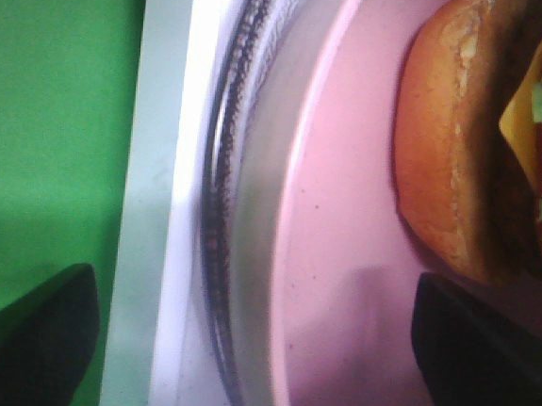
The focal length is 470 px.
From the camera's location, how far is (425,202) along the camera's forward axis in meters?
0.157

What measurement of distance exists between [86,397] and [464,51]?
153 millimetres

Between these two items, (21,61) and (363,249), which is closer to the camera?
(21,61)

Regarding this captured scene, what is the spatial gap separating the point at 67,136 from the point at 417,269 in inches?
4.97

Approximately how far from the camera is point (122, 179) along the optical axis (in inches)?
5.74

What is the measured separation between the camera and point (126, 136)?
0.475 ft

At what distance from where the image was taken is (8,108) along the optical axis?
124 mm

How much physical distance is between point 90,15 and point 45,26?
0.044ft

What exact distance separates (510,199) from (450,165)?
2.4cm

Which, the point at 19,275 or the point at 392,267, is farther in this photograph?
the point at 392,267

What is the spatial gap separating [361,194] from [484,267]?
4.8 centimetres

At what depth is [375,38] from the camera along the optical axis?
0.148 meters

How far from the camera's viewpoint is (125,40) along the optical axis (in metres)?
0.141

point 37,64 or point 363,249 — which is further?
point 363,249

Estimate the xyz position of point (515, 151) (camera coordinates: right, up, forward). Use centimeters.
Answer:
(6.7, 1.4, 13.2)

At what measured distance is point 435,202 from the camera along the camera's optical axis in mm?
155

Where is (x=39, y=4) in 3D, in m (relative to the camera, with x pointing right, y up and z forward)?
(-0.063, 0.054, 0.125)

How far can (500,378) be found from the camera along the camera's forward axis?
0.081 metres

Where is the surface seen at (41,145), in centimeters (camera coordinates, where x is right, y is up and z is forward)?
(-6.4, 1.6, 13.0)

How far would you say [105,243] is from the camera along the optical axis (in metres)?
0.145

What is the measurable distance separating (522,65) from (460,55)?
0.085 ft
